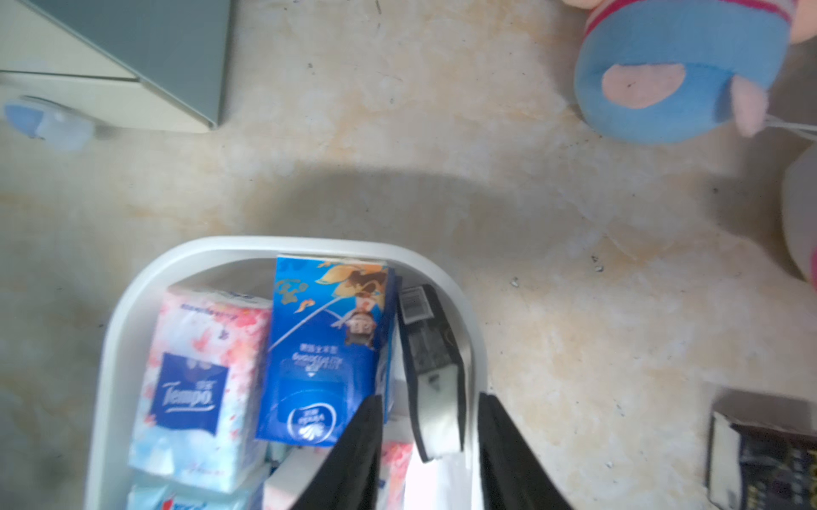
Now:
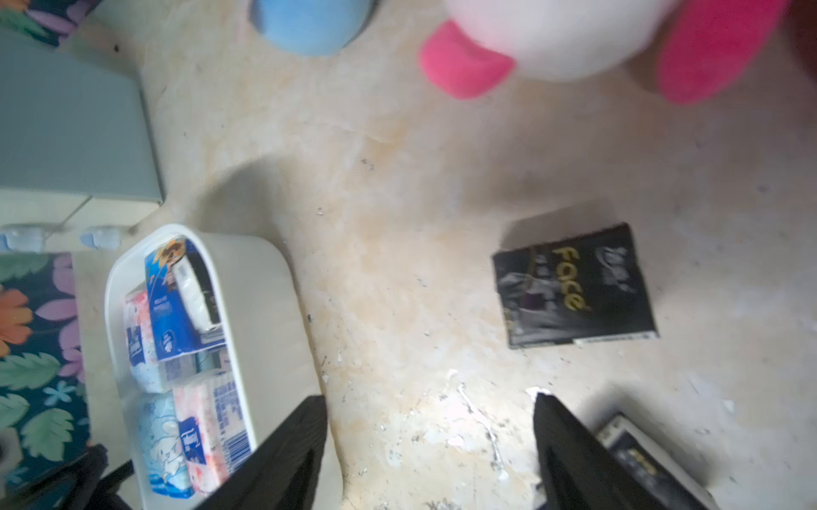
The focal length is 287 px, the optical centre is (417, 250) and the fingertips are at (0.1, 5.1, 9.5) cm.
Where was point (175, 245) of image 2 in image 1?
[380, 274]
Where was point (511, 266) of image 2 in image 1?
[767, 449]
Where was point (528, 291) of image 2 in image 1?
[776, 477]
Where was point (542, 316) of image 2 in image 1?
[786, 505]
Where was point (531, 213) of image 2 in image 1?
[745, 387]
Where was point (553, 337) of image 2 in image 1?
out of view
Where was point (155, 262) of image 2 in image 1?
[322, 282]
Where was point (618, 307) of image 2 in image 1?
out of view
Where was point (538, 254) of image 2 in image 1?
[794, 448]
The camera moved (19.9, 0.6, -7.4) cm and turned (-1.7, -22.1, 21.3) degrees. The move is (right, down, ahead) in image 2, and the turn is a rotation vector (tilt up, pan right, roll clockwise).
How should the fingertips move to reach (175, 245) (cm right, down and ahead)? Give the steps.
In image 1: (380, 274)
Lens distortion: small
Without the rotation = (380, 274) rotated by (1.7, 22.1, -21.3) degrees = (500, 257)
Disparity in x = 500 − 175 = 325 px
Pixels from centre = 500 − 417 = 83 px
Depth = (focal length × move right − pixels from centre × move ahead) ÷ disparity = (287 × 19.9 − 83 × (-7.4)) ÷ 325 = (5711.3 − (-614.2)) ÷ 325 = 6325.5 ÷ 325 = 19.5 cm
Right of the camera = (x − centre x) × depth ÷ focal length = (175 − 417) × 19.5 ÷ 287 = -16.4 cm
Down from the camera = (y − centre y) × depth ÷ focal length = (245 − 250) × 19.5 ÷ 287 = -0.3 cm
Offset = (right, down, depth) − fingertips = (-16.4, -0.3, 19.5) − (0.1, 5.1, 9.5) = (-16.5, -5.4, 10.0) cm
Would the fingertips close on that exact spot? no
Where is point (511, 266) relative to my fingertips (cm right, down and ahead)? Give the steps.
In image 1: (767, 449)
Lens distortion: small
Without the rotation = (767, 449) rotated by (1.7, 22.1, -21.3) degrees = (1492, 330)
Disparity in x = 1492 − 511 = 981 px
Pixels from centre = 1492 − 417 = 1075 px
Depth = (focal length × move right − pixels from centre × move ahead) ÷ disparity = (287 × 19.9 − 1075 × (-7.4)) ÷ 981 = (5711.3 − (-7955)) ÷ 981 = 13666.3 ÷ 981 = 13.9 cm
Right of the camera = (x − centre x) × depth ÷ focal length = (511 − 417) × 13.9 ÷ 287 = 4.6 cm
Down from the camera = (y − centre y) × depth ÷ focal length = (266 − 250) × 13.9 ÷ 287 = 0.8 cm
Offset = (right, down, depth) − fingertips = (4.6, 0.8, 13.9) − (0.1, 5.1, 9.5) = (4.5, -4.3, 4.4) cm
Would the fingertips close on that exact spot? no
